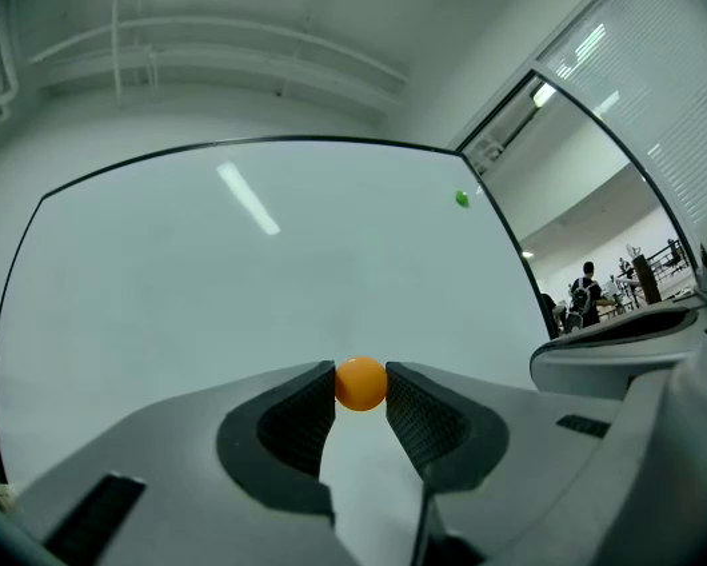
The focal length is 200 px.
nearest pick (the orange round magnet located at (360, 385), pixel (290, 82)) = orange round magnet located at (360, 385)
nearest pick (the green magnet located at (463, 196), the whiteboard located at (223, 285)) = whiteboard
nearest pick (pixel (356, 355), pixel (406, 242)) = pixel (356, 355)
nearest pick (pixel (312, 131), pixel (527, 211)) = pixel (312, 131)
nearest pick (pixel (348, 142), pixel (402, 104)) = pixel (348, 142)
3D distance between the green magnet located at (463, 196) and the orange round magnet located at (360, 385) (centimetres) = 37.3
3D dist the whiteboard located at (223, 285) to pixel (312, 131) (centimetres) = 172.7
